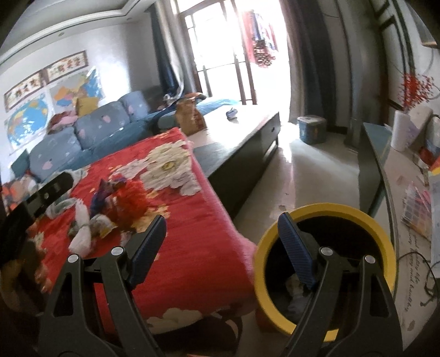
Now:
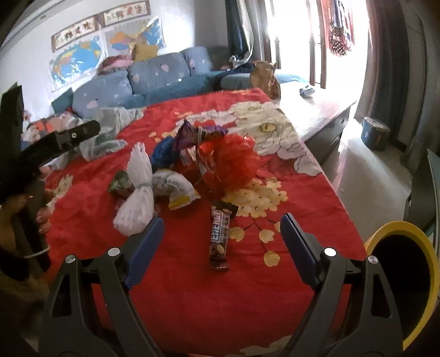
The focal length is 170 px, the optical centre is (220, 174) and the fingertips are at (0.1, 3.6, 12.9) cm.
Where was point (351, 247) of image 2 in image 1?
[213, 240]
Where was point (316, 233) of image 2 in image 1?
[185, 235]
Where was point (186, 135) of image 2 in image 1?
[105, 188]
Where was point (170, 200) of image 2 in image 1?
[100, 232]
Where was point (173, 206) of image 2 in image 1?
[102, 235]
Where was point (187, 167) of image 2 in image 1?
[109, 209]
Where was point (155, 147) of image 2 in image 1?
[91, 200]
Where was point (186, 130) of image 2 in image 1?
[104, 184]
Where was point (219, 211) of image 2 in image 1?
[124, 232]
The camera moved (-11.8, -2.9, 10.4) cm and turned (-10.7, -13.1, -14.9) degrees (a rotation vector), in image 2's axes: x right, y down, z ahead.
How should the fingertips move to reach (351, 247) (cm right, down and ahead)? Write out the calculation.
Match in image 1: (213, 240)
Lens distortion: too large to triangulate
Depth ≈ 13.1 cm
Right of the camera ≈ 14.4 cm
Down from the camera ≈ 8.0 cm
Offset = (right, down, depth) − fingertips = (14.4, 8.0, 13.1) − (0.1, 3.6, 12.9) = (14.3, 4.4, 0.2) cm
Is that point where the fingertips would close? no
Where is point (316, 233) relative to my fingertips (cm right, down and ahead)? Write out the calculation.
Match in image 1: (185, 235)
Lens distortion: too large to triangulate
Depth ≈ 15.8 cm
Right of the camera ≈ 10.7 cm
Down from the camera ≈ 6.5 cm
Offset = (right, down, depth) − fingertips = (10.7, 6.5, 15.8) − (0.1, 3.6, 12.9) = (10.6, 2.9, 2.9) cm
Is that point where the fingertips would close? no
